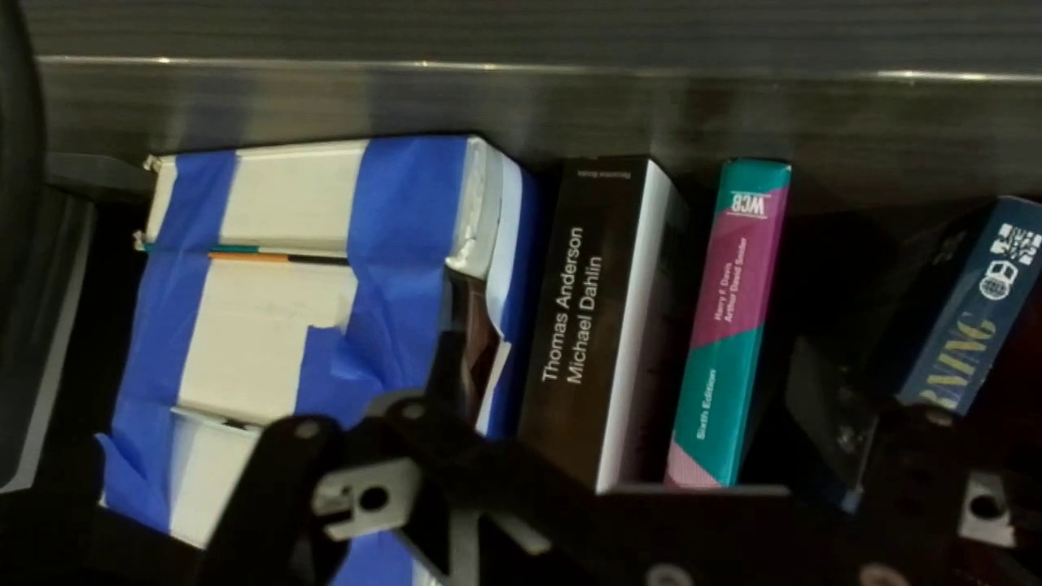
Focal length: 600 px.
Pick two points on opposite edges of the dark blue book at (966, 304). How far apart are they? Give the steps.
Real size ≈ 4.3 cm
Opposite edges: (916, 277), (1012, 330)
Size in pixels = √((1012 − 916)² + (330 − 277)²) = 110 px
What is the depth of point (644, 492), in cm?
9.1
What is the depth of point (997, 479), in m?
0.111
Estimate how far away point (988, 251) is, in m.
0.212
